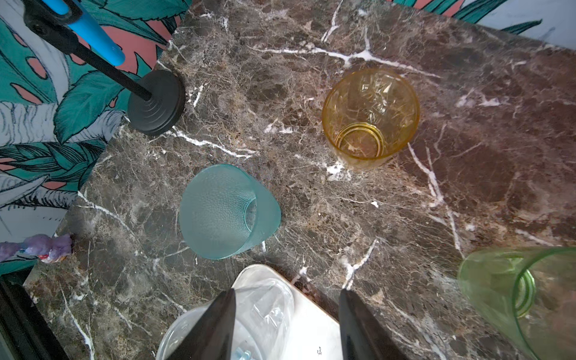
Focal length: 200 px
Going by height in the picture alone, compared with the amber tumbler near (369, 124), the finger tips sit lower.
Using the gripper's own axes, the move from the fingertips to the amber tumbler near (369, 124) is 11.4 cm right, 3.5 cm up and 21.2 cm forward.
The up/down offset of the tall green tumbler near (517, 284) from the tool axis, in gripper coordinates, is 3.2 cm down.
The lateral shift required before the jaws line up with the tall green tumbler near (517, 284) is 16.3 cm right.
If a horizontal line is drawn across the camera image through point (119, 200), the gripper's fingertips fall below it.
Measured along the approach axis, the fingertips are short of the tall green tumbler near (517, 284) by 3.4 cm.
